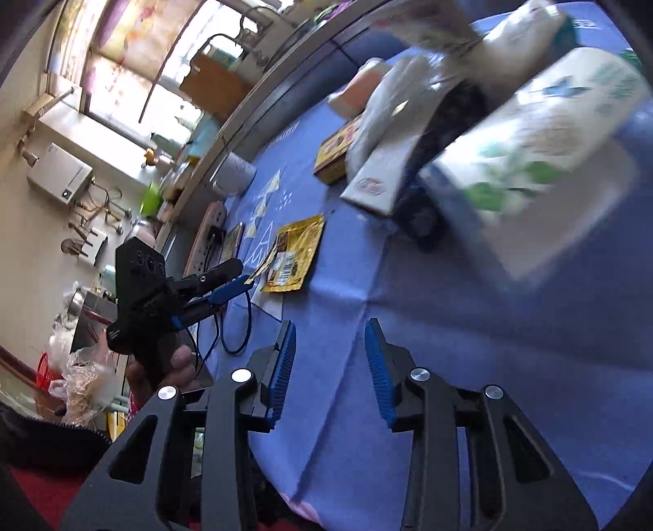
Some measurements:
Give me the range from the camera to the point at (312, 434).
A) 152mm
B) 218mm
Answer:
A
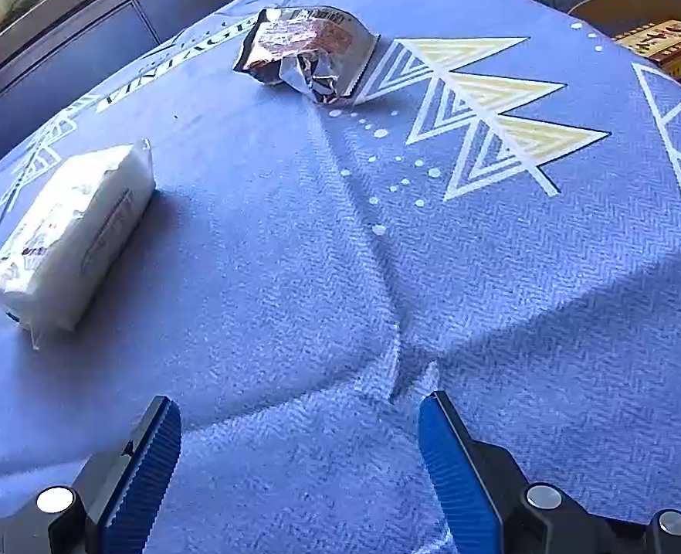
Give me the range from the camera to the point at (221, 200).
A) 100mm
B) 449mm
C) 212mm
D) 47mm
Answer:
C
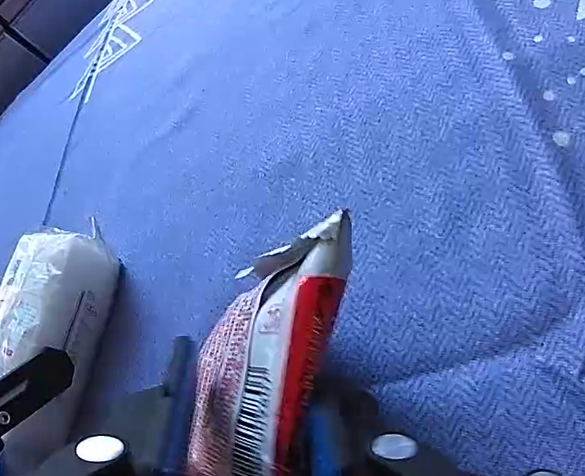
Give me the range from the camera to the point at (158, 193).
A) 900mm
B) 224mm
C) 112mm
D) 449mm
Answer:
B
